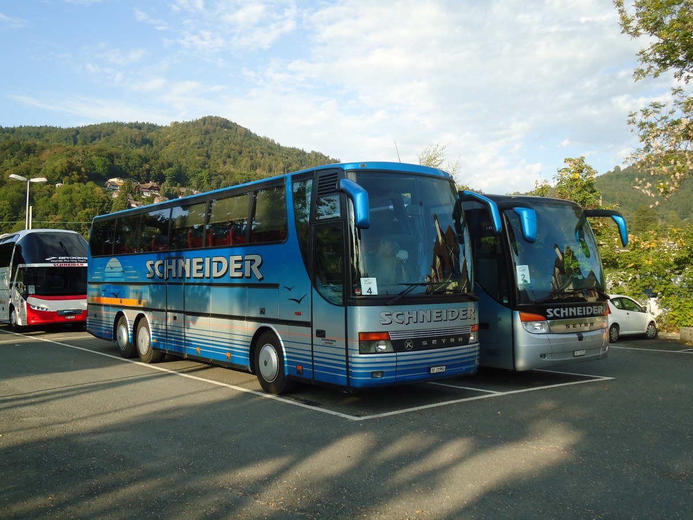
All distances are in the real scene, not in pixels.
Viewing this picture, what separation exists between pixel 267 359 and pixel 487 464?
4.73 metres

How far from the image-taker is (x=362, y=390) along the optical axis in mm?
9391

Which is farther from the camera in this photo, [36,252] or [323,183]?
[36,252]

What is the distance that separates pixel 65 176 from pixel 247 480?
79496 mm

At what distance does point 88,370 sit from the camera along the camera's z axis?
12.4 metres

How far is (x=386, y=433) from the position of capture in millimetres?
7098

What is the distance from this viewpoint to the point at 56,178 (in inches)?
2960

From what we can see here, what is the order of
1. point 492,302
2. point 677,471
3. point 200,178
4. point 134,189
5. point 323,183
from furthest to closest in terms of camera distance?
point 134,189 > point 200,178 > point 492,302 > point 323,183 > point 677,471

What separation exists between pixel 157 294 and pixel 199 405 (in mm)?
4856

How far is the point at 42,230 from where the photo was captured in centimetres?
2214

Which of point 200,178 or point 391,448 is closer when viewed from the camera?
point 391,448

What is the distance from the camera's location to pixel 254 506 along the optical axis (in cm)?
478

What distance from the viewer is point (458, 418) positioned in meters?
7.86

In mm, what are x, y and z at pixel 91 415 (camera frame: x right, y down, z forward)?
(-3458, 2111, 8203)

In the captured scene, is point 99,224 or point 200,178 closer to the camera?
point 99,224

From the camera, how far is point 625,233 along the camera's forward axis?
433 inches

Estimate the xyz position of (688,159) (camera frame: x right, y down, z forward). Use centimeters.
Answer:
(1081, -317, 1914)

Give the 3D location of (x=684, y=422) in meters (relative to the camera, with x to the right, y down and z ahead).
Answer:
(4.23, 2.04, 7.57)

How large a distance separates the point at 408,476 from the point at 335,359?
2.90m

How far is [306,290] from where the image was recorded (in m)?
8.80

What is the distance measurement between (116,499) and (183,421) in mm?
2878

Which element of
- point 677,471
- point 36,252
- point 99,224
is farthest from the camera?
point 36,252

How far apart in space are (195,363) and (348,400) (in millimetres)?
5845
